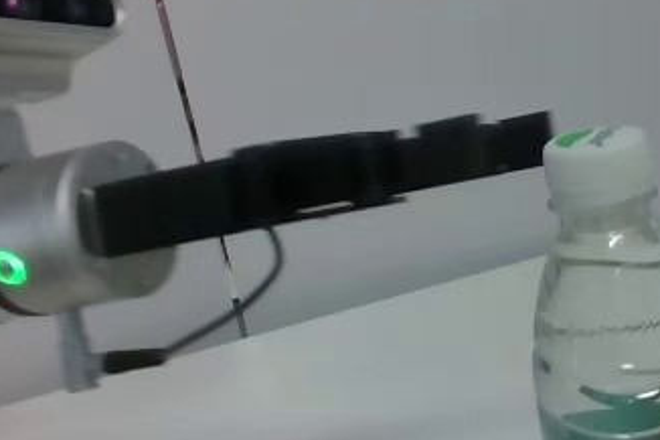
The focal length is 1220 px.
To push the bottle seen at (628, 349) out of the shot without it ever being centred, should the camera turn right or left?
left

In a largest-first ranking, would it be wrong to place the bottle seen at (628, 349) behind the matt white cap seen at (596, 167)?
yes

